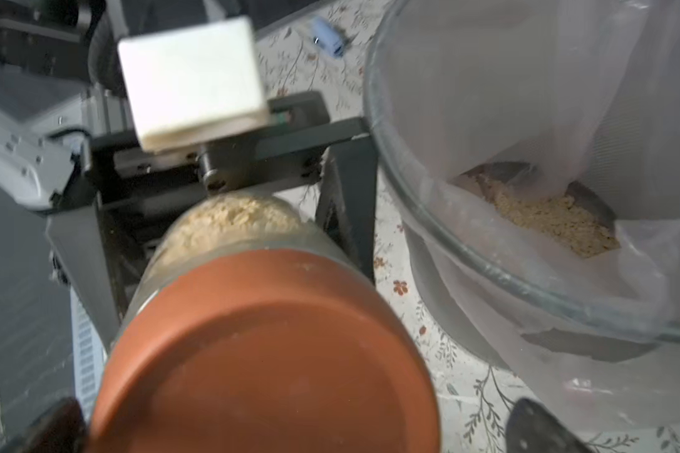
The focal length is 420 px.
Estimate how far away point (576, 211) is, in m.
0.452
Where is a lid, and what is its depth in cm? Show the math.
Pixel: (262, 450)
Edges: (95, 407), (436, 407)
Apparent span = 436 - 95 = 341 px
Physical span ≈ 7.2 cm
Depth = focal length × physical span / apparent span = 420 × 7.2 / 341 = 8.9 cm
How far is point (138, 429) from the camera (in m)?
0.084
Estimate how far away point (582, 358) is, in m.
0.225
